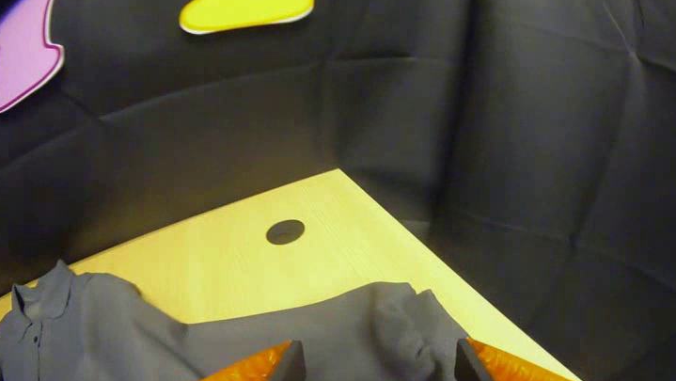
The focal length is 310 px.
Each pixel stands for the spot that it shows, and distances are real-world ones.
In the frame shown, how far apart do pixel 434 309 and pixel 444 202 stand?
383 millimetres

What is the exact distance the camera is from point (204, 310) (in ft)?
0.900

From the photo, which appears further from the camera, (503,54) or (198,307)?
(503,54)

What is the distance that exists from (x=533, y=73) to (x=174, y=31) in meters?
0.505

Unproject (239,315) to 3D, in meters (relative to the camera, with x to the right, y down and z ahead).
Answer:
(-0.102, 0.138, 0.266)

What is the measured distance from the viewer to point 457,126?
0.511 meters

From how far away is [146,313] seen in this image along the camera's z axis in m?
0.248

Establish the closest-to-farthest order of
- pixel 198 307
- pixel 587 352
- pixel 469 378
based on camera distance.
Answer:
1. pixel 469 378
2. pixel 198 307
3. pixel 587 352

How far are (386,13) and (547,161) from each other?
1.181 feet

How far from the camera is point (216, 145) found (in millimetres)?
397

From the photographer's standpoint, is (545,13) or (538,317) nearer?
(545,13)

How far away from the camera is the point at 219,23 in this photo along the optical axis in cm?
30.3

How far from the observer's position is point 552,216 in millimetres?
394

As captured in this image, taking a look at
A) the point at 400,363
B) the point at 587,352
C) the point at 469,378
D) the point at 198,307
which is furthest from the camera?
the point at 587,352

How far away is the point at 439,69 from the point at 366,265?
40.7 cm

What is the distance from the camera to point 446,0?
40.0 cm

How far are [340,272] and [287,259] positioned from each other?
6.9 cm

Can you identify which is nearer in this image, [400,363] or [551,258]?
[400,363]

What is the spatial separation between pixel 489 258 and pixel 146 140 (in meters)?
0.593

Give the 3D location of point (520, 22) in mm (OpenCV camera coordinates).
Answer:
(282, -326, 354)

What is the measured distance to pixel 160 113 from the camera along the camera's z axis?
0.327 meters

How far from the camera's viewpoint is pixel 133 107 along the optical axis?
302 millimetres

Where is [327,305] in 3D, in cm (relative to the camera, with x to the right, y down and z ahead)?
(-1.1, 10.9, 23.8)
